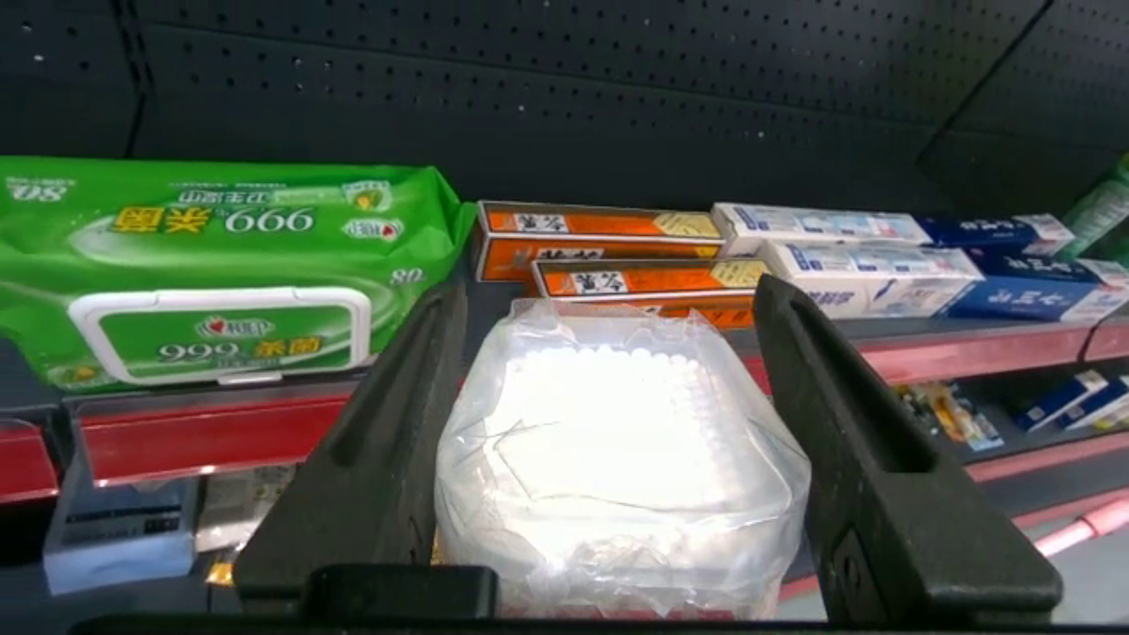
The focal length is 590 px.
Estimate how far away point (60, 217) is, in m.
0.232
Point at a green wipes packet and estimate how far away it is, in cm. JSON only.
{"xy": [212, 265], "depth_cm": 24.1}
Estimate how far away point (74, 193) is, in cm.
24.2
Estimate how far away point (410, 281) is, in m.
0.276
